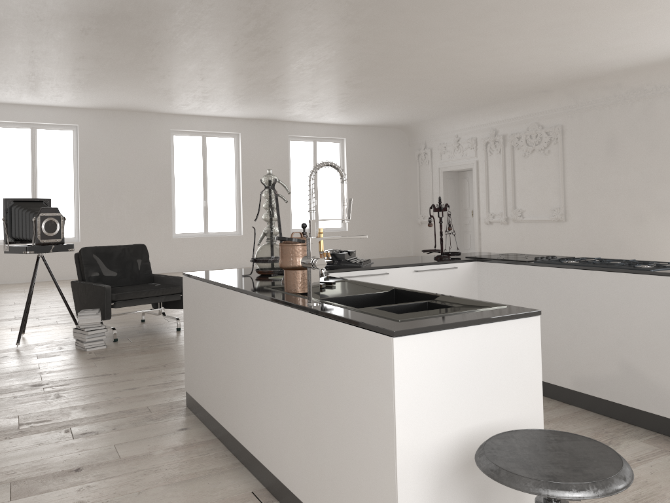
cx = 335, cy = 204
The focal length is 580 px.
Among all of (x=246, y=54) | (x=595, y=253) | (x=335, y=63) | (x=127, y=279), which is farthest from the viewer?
(x=595, y=253)

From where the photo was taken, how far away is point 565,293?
12.1ft

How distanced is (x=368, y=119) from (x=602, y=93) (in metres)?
5.93

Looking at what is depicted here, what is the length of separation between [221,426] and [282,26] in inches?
231

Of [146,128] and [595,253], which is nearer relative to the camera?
[595,253]

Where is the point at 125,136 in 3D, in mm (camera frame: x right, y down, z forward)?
(-4888, -1598, 13482)

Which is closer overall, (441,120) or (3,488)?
(3,488)

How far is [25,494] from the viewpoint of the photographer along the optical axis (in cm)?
264

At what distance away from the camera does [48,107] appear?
12.7 metres

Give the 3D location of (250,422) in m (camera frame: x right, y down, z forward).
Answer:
(-0.41, 1.05, 2.79)

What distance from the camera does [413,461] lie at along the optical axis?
69.2 inches

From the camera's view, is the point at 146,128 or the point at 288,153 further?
the point at 288,153

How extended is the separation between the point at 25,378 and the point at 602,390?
426 cm

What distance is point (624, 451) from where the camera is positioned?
2.95 meters

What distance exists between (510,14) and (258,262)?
18.7ft

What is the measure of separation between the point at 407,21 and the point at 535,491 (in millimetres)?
7112

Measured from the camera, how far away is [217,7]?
705cm

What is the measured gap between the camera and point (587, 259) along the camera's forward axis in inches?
158

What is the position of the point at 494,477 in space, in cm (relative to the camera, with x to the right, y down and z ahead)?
(41, 70, 148)

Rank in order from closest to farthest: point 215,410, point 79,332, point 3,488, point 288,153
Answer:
point 3,488
point 215,410
point 79,332
point 288,153

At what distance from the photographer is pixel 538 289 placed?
3881 millimetres

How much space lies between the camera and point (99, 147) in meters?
13.2

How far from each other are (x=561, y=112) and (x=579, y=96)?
1.92ft
